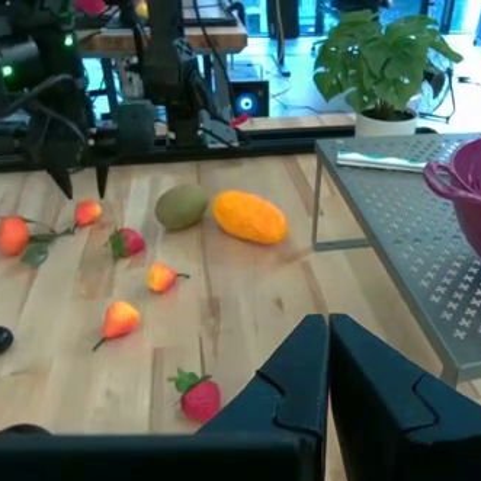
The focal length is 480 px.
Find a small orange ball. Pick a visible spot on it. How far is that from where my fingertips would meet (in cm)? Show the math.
Where the fingertips would meet: pixel (335, 340), depth ≈ 10.9 cm
Small orange ball: pixel (10, 237), depth ≈ 53.7 cm
Forward = object depth − fingertip depth = 53.7 − 10.9 = 42.8 cm
Right of the fingertips ≈ -32.8 cm
Down from the fingertips ≈ -4.3 cm
Total distance = √(forward² + right² + down²) = √(42.8² + (-32.8)² + (-4.3)²) = 54.1 cm
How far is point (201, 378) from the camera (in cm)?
41.2
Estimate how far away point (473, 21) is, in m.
4.721
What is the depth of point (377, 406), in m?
0.068
